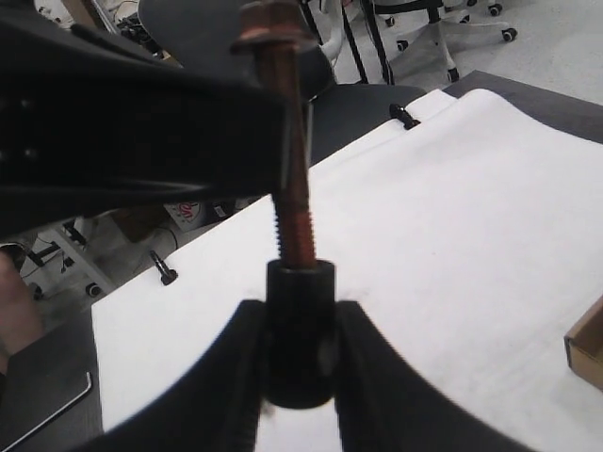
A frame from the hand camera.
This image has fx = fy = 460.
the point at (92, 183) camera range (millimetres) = 108
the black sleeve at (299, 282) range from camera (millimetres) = 106
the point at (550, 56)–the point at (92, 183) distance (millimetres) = 2320
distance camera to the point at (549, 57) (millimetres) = 2024
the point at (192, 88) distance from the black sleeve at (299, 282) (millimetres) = 49
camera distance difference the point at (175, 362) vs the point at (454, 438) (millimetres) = 439
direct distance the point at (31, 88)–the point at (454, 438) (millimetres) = 107
